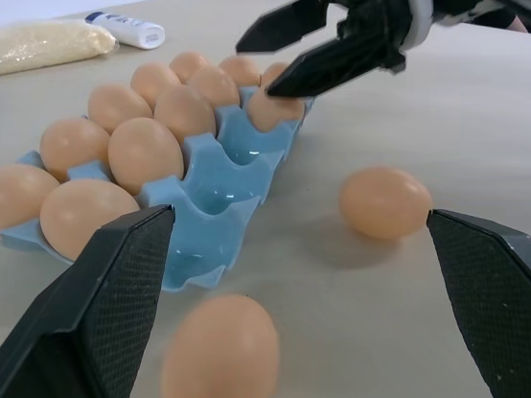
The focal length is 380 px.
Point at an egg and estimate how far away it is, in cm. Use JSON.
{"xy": [219, 377], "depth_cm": 11.4}
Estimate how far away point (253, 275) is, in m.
0.185
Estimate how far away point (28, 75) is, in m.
0.426
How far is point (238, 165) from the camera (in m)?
0.224
